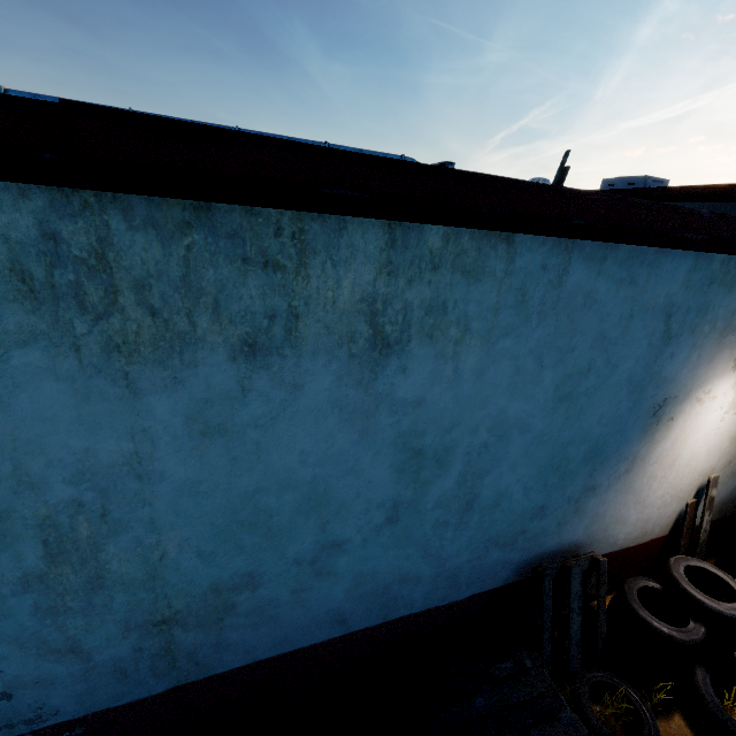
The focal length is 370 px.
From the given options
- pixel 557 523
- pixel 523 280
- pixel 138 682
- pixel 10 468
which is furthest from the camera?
pixel 557 523

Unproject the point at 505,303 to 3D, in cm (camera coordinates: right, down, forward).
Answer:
(86, -41, 231)

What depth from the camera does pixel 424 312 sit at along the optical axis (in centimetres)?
213

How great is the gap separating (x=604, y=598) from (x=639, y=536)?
100 cm

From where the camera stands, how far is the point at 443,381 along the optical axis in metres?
2.37

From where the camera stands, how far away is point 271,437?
2104 millimetres

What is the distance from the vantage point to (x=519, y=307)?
236 centimetres

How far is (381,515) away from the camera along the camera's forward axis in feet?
8.67

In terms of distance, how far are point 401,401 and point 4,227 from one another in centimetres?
198

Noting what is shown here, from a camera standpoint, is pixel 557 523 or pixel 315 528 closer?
pixel 315 528

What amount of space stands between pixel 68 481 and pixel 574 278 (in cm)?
312

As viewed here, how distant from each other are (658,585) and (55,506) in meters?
5.24

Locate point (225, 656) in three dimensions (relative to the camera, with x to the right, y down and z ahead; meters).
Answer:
(-1.02, 2.07, 2.64)

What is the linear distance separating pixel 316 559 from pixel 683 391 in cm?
353

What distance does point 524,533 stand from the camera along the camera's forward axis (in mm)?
3359

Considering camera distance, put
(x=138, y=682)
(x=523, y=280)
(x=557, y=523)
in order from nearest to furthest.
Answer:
(x=523, y=280), (x=138, y=682), (x=557, y=523)

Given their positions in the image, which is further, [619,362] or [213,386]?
[619,362]

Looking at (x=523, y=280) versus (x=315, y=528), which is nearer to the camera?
(x=523, y=280)

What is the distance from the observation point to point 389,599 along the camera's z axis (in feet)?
10.00

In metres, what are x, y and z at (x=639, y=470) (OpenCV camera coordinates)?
(2.69, 1.02, 3.64)

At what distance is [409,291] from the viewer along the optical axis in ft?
6.73

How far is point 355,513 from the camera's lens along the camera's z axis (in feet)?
8.37

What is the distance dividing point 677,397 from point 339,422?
10.6ft
